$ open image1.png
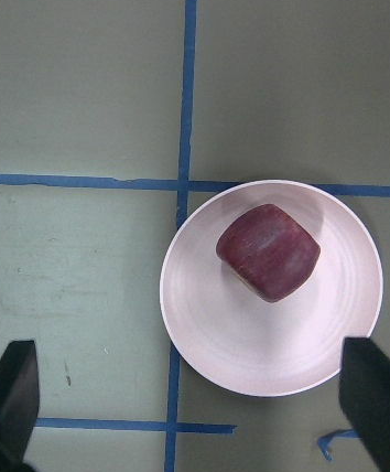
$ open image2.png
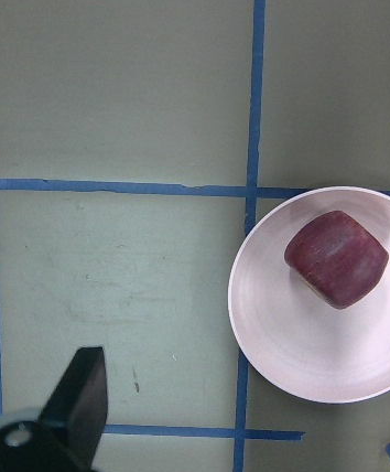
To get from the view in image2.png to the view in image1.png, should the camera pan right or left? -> right
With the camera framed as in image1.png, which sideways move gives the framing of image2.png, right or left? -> left
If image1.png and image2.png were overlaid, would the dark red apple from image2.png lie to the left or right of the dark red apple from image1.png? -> right
